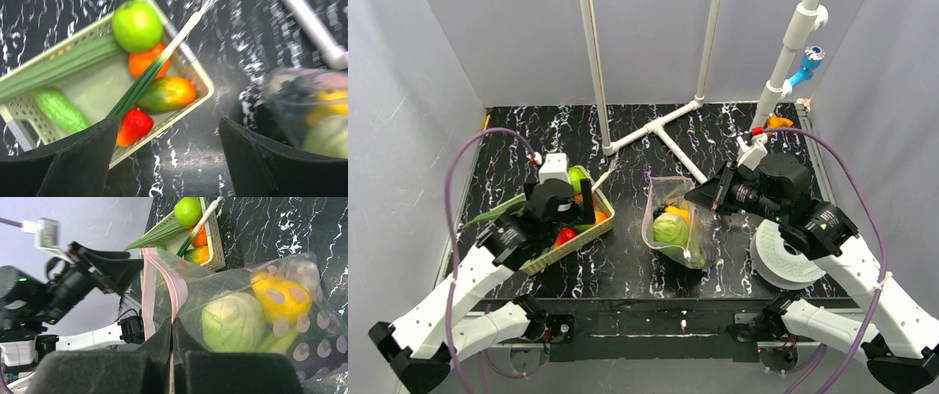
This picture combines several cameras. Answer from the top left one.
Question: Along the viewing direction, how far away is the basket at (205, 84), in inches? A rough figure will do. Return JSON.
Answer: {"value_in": 12}

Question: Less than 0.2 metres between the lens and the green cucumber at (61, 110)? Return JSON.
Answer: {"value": false}

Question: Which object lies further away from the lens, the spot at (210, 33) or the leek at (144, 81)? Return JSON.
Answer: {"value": "spot at (210, 33)"}

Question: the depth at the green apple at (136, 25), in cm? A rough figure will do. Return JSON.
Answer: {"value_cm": 26}

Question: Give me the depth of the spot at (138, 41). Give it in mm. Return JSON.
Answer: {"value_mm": 272}

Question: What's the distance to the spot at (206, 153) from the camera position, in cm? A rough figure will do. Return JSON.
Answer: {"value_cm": 36}

